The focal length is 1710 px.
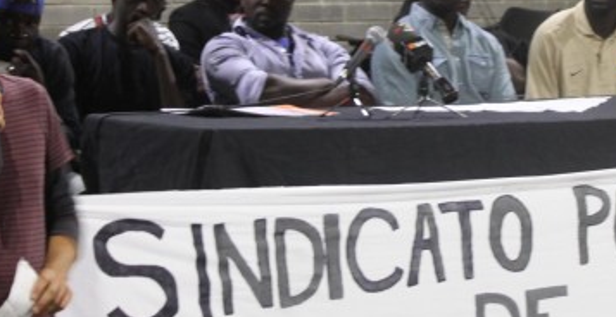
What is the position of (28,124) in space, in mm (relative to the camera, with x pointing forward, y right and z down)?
(3594, -583, -70)

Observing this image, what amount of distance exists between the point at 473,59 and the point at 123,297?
257 centimetres

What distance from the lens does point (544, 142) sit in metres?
5.08

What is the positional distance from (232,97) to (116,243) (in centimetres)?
182

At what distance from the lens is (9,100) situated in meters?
3.58

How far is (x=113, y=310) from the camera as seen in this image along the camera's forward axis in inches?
164

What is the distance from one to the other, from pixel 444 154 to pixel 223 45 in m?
1.30

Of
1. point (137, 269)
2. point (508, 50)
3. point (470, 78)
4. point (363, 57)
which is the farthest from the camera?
point (508, 50)

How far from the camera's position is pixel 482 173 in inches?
197

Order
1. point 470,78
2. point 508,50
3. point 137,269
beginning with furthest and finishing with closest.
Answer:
point 508,50, point 470,78, point 137,269

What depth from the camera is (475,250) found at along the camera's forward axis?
15.3 ft

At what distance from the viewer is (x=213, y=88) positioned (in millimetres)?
6023

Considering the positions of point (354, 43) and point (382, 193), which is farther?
point (354, 43)

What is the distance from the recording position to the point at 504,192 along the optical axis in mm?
4734

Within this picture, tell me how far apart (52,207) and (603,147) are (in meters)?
2.07

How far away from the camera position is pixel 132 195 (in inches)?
166

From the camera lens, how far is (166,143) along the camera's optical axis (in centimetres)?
483

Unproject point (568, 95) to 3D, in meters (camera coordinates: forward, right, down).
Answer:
(6.68, 1.02, -0.25)

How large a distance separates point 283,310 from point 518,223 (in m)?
0.77

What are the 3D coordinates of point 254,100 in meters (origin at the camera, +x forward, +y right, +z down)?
(5.80, -0.18, -0.20)

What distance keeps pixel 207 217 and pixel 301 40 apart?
6.38 ft

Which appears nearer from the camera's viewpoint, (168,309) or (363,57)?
(168,309)

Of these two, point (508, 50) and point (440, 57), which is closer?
point (440, 57)
